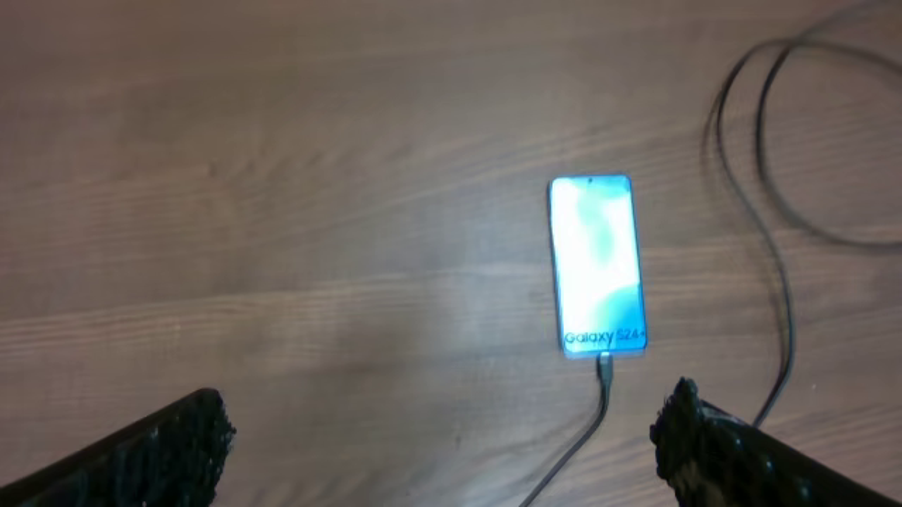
Quick check: fingertips to the phone seen at [589, 199], along the approach axis, how far?
Something like 12.7 in.
Left or right: which way must the jaws travel to line up with the phone seen at [589, 199]?
I'd say right.
